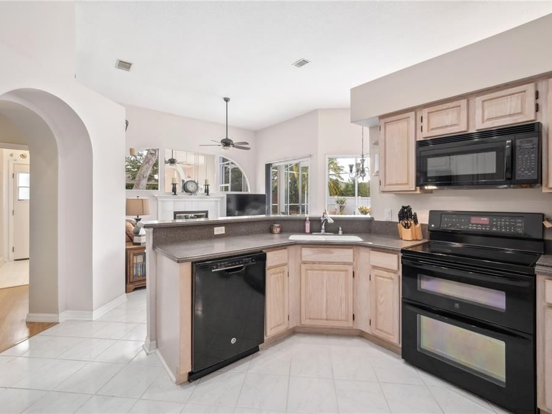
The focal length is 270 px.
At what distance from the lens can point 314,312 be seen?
100 inches

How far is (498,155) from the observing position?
1984 mm

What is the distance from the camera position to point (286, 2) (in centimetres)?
259

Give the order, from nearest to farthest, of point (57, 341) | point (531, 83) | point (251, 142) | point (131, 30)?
point (531, 83), point (57, 341), point (131, 30), point (251, 142)

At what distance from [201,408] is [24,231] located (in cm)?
620

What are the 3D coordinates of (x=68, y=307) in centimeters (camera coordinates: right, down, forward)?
(-223, 108, 297)

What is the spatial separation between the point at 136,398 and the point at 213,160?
18.8ft

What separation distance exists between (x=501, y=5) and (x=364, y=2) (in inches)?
52.2

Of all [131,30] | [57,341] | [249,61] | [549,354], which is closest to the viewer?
[549,354]

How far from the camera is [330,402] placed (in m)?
1.73

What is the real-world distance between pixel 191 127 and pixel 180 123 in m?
0.28

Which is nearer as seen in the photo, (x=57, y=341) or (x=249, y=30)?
(x=57, y=341)

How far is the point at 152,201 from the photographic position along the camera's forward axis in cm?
588

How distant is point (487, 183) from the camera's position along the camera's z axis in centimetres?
205

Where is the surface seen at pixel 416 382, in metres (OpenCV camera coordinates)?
(1.00, 1.25, 1.93)

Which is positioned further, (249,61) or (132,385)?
(249,61)

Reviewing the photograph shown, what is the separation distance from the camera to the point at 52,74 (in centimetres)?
245

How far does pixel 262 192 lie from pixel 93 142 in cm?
487

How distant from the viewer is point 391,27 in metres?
2.97

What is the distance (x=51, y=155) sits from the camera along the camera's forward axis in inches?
112

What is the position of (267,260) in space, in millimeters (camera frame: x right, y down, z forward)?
(-70, 454, 2314)

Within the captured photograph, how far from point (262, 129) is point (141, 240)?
464 centimetres
